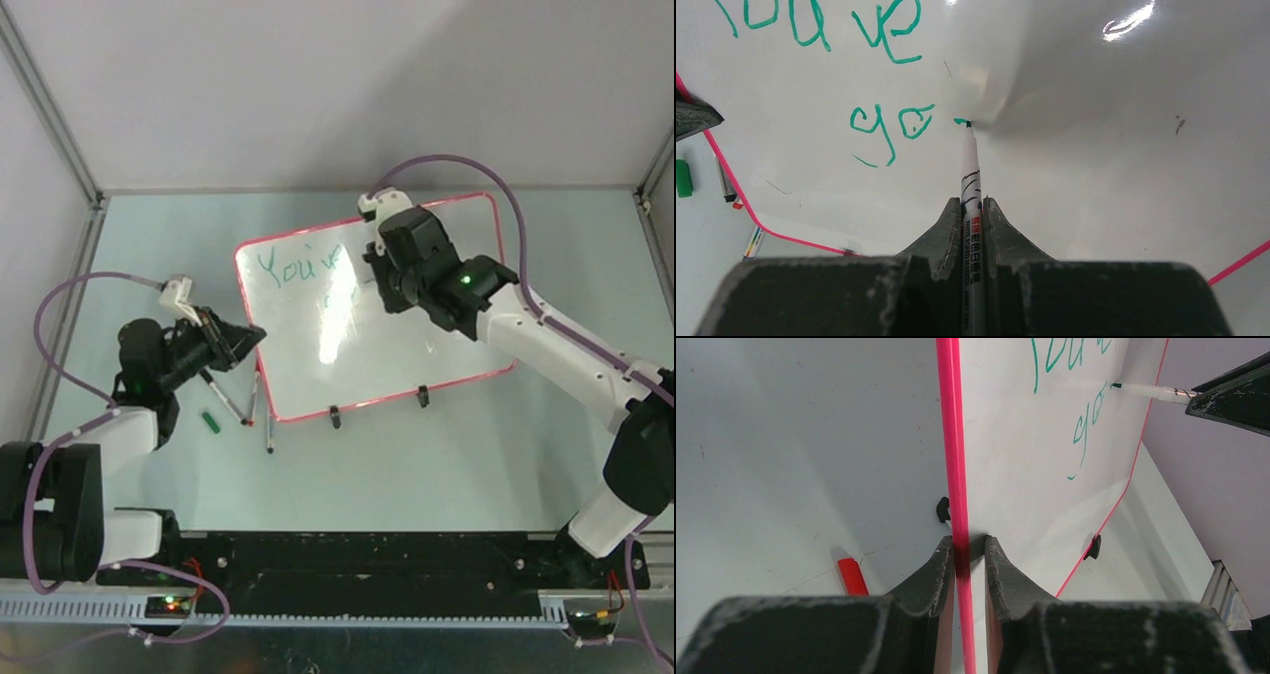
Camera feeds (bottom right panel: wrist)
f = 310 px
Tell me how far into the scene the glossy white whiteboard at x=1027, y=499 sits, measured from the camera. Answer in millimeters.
Approx. 173 mm
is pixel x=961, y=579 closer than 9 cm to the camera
No
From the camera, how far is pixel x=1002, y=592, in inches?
Approx. 3.2 in
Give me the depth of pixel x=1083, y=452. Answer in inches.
Approx. 9.1 in
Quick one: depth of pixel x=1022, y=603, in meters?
Approx. 0.072 m
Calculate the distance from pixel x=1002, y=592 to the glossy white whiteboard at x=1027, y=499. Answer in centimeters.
Approx. 9.9 cm
